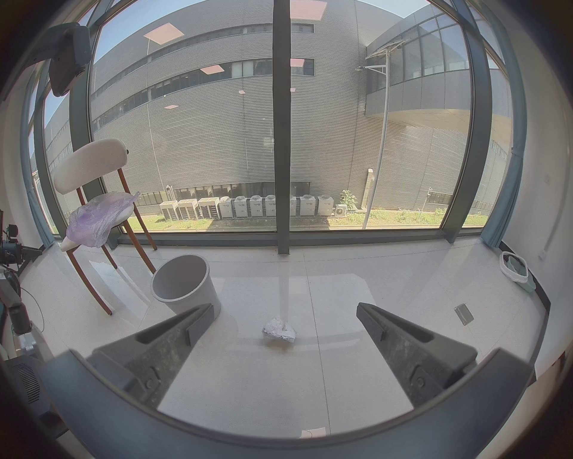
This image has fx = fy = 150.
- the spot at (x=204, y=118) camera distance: 0.65 meters.
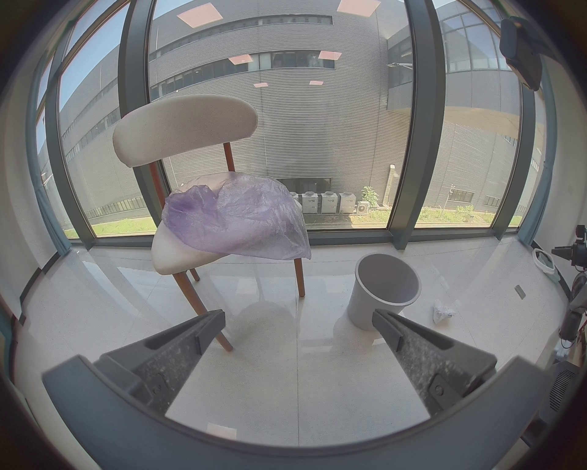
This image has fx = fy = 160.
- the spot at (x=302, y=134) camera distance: 0.71 meters.
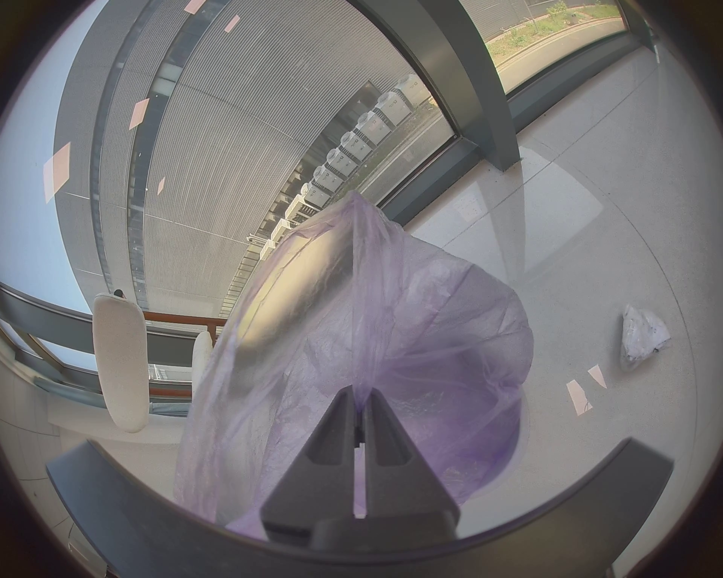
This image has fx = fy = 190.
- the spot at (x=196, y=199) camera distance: 0.39 meters.
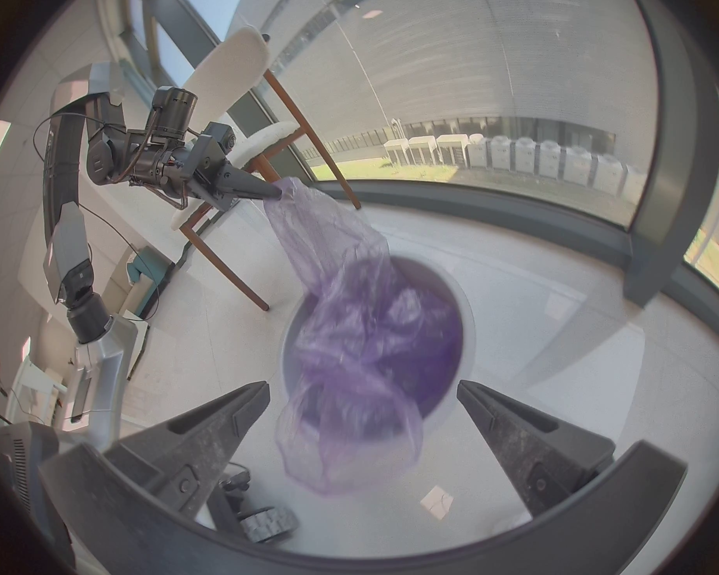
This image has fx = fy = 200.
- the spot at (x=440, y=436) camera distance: 0.29 meters.
